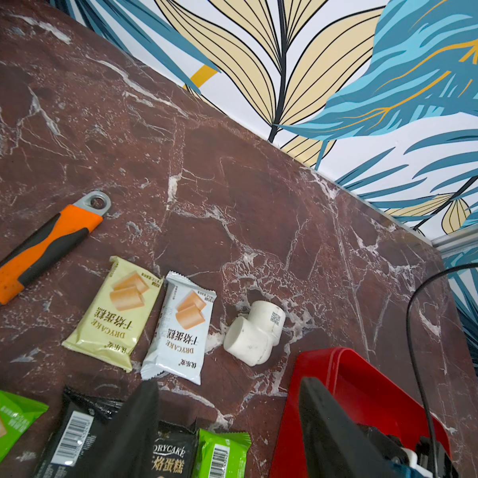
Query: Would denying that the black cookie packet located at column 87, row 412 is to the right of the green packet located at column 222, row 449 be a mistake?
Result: No.
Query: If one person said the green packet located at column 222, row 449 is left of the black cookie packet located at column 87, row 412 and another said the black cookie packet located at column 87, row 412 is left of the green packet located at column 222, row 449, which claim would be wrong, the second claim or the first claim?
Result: The first claim.
